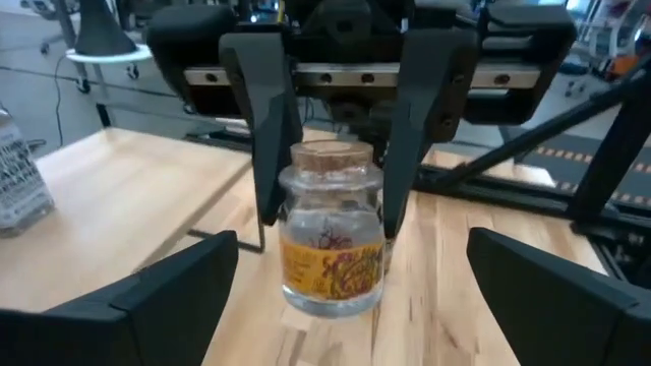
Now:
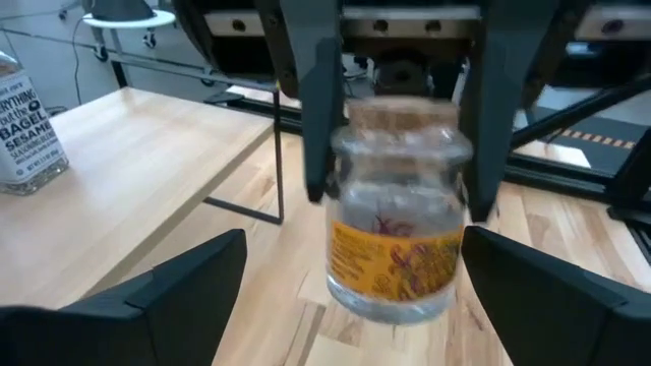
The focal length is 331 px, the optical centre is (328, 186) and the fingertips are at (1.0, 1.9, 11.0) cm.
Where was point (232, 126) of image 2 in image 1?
[212, 162]
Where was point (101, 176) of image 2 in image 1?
[86, 215]
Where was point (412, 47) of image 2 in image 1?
[356, 92]
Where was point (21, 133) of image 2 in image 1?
[10, 180]
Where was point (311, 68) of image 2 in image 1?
[265, 118]
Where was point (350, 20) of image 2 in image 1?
[302, 74]
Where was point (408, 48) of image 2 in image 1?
[353, 92]
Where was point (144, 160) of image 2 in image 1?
[129, 197]
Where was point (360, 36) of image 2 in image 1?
[311, 84]
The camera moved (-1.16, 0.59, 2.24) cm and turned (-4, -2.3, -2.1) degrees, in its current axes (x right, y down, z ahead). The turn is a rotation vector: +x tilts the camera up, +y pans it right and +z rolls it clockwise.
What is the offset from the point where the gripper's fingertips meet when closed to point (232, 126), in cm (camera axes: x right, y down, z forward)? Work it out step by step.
Same point in image 1: (212, 162)
Lens distortion: small
With the camera's turn undone = (212, 162) rotated by (4, 2.3, 2.1) degrees = (227, 135)
Shift in y = 135 - 126 = 9 px, too small to triangulate
Depth ~ 32.3 cm
Right of the camera = (x - centre x) * depth / focal length = (232 - 328) * 32.3 / 331 = -9.4 cm
Down from the camera = (y - centre y) * depth / focal length = (126 - 186) * 32.3 / 331 = -5.9 cm
Offset = (right, down, depth) - fingertips = (-9.4, -5.9, 32.3) - (1.0, 1.9, 11.0) = (-10.4, -7.8, 21.3) cm
Would the fingertips close on that exact spot? no
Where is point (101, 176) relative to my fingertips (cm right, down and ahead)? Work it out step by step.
Same point in image 1: (86, 215)
Lens distortion: small
With the camera's turn undone = (86, 215) rotated by (4, 2.3, 2.1) degrees = (106, 183)
Shift in y = 183 - 176 = 7 px, too small to triangulate
Depth ~ 24.8 cm
Right of the camera ~ -17.2 cm
Down from the camera ~ -0.8 cm
Offset = (right, down, depth) - fingertips = (-17.2, -0.8, 24.8) - (1.0, 1.9, 11.0) = (-18.2, -2.7, 13.8) cm
Would the fingertips close on that exact spot? no
